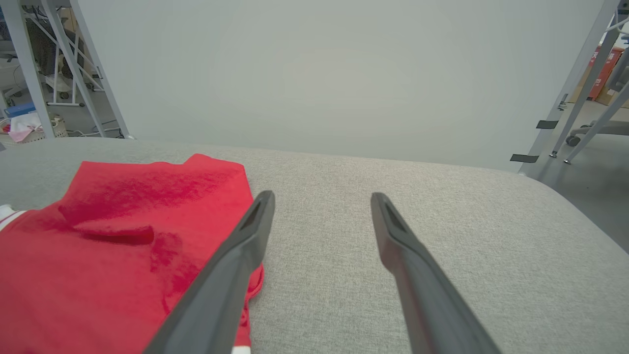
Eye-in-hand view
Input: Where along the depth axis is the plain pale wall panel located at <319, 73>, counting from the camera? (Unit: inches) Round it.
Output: 23 inches.
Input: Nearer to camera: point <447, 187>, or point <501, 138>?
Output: Point <447, 187>.
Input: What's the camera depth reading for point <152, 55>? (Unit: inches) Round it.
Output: 25 inches.
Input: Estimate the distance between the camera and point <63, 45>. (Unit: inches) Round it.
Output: 43 inches.
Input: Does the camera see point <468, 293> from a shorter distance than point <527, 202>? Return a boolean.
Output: True
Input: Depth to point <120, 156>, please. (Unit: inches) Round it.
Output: 16 inches.
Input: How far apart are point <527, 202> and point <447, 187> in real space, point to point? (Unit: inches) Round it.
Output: 4 inches.
